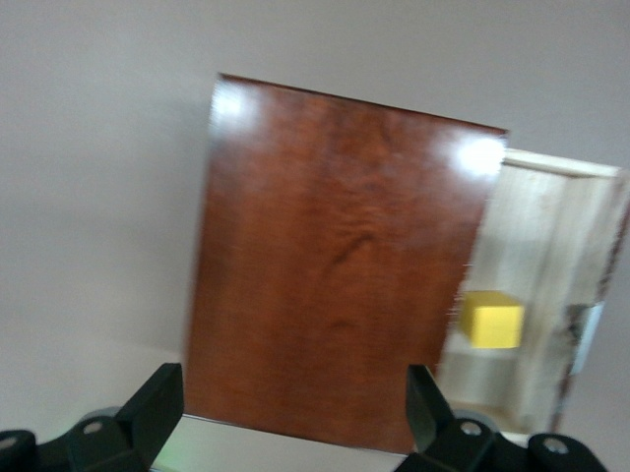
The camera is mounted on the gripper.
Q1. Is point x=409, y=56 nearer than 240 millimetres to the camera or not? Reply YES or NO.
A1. NO.

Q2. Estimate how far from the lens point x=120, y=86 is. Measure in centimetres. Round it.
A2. Looks like 54 centimetres.

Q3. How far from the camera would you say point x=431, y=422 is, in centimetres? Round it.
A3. About 11 centimetres.

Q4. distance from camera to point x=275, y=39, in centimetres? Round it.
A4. About 52 centimetres from the camera.

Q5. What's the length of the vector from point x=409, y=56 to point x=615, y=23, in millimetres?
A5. 270 millimetres

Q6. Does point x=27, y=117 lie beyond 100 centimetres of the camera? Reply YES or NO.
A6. NO.

